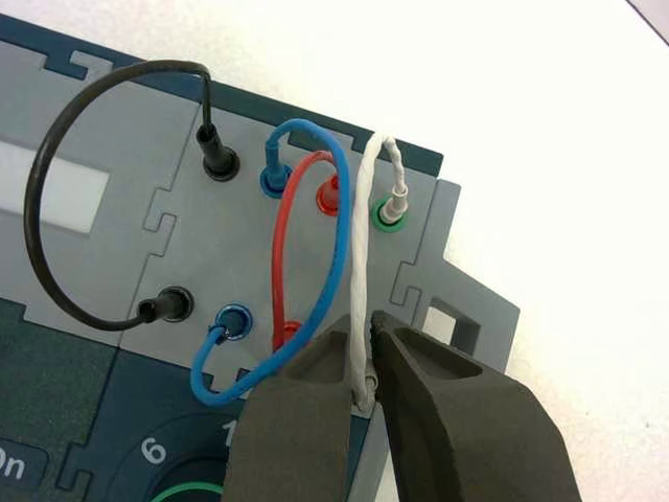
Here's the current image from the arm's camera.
Out of the point at 529,283 and the point at 33,339, closest to the camera is the point at 33,339.
From the lens, the point at 141,231 is about 17.1 cm away.
Relative to the camera, the point at 599,468 sits at a depth of 26.4 cm.
In the real scene, the point at 141,231 and the point at 306,188 are separated by 6.6 cm, point to point.
The point at 306,188 is at a depth of 17.7 cm.
The camera is separated from the point at 121,93 by 17.4 cm.
The distance from the camera to the point at 586,375 is 26.7 cm.
